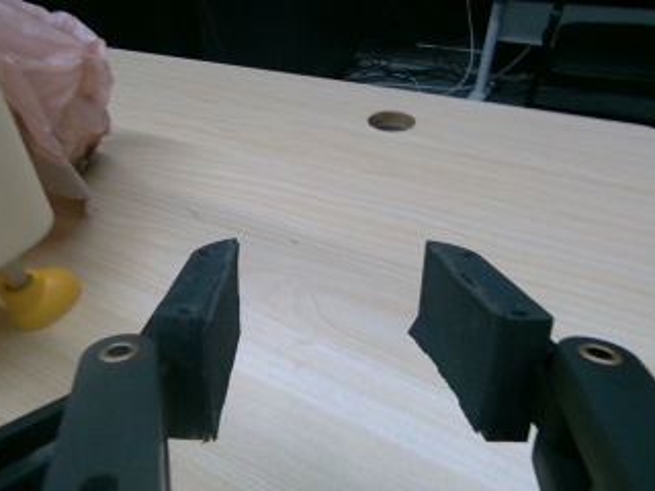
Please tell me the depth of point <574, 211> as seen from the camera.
0.357 m

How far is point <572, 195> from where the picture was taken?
0.372 m

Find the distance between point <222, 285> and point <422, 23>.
2.415 m

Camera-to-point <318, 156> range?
0.421 m

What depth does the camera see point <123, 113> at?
0.499 m

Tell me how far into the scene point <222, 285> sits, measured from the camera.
0.083 m

